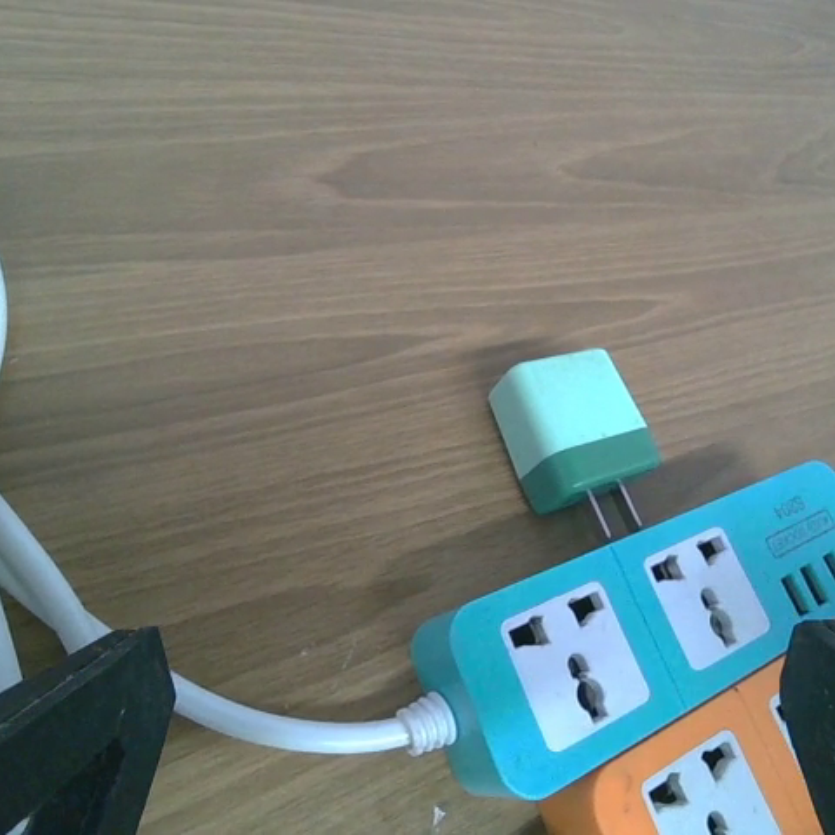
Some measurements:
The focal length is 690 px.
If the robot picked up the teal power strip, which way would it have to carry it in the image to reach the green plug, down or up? up
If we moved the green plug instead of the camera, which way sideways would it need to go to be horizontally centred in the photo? left
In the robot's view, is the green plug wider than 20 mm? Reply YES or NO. YES
